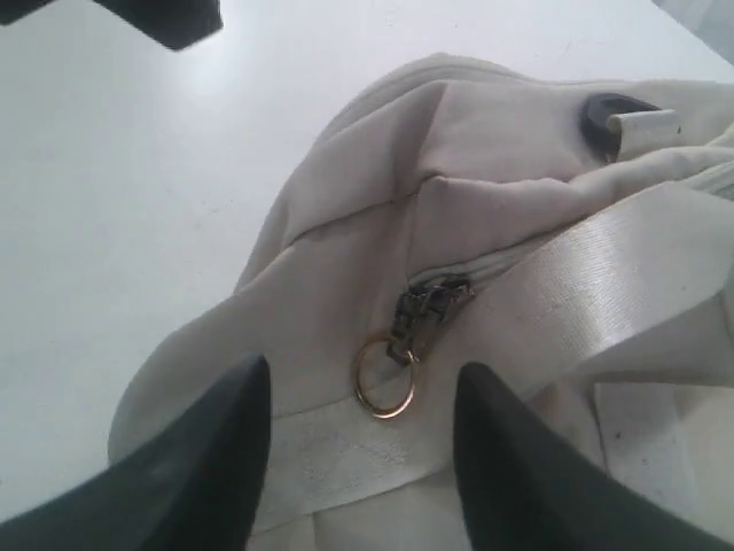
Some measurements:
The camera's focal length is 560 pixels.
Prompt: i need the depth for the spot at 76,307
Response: ~0.321 m

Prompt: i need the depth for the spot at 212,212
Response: ~0.371 m

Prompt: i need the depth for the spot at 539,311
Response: ~0.176 m

